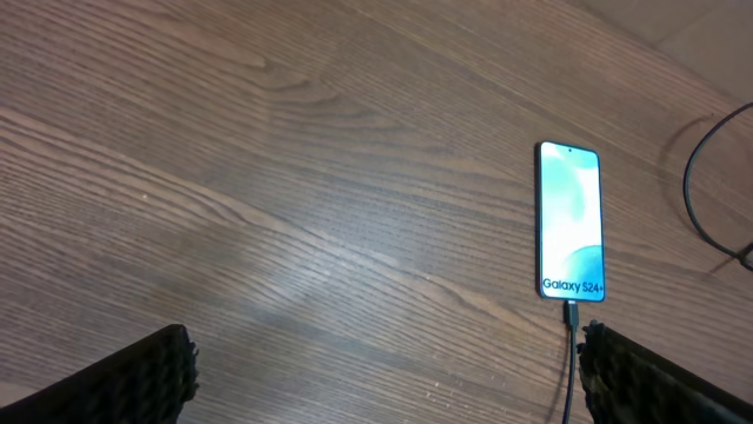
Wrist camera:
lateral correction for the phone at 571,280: right
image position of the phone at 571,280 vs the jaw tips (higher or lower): higher
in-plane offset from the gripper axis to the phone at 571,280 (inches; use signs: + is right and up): (7, -6)
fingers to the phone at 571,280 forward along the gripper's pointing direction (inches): 9
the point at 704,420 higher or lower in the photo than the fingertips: lower
